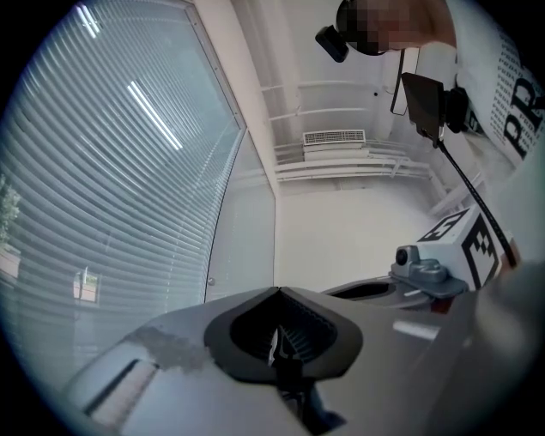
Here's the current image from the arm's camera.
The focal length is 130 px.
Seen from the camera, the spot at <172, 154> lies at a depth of 0.4 m.
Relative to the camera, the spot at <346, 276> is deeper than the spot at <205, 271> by 1.0 m.
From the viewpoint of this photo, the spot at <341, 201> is 2.1 m away.
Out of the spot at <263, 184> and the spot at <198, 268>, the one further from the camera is the spot at <263, 184>.
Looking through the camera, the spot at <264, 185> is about 1.5 m away.
